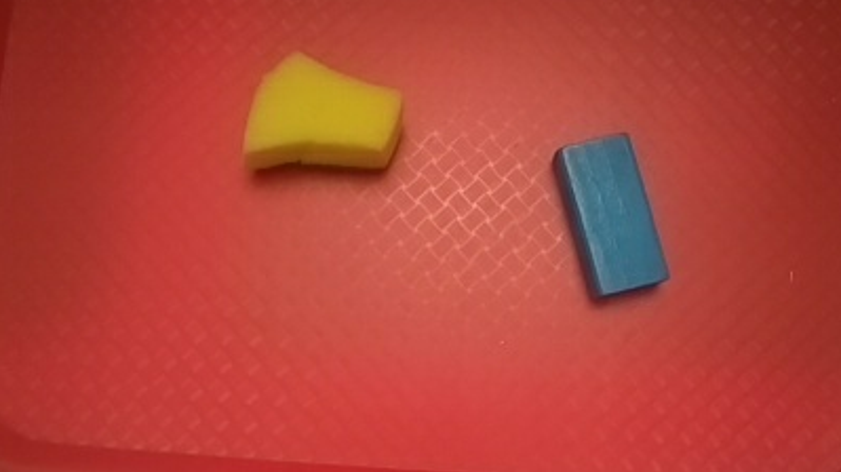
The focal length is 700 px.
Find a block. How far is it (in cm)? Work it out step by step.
Position in the image: (610, 213)
Edges: (590, 139), (631, 292)
Span in pixels = √((631 - 590)² + (292 - 139)²) = 158 px
True span ≈ 6.2 cm
Distance from the camera = focal length · true span / span in pixels = 700 · 6.2 / 158 = 27.5 cm
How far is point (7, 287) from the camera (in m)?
0.29
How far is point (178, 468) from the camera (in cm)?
27.2
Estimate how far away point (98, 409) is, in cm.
28.1
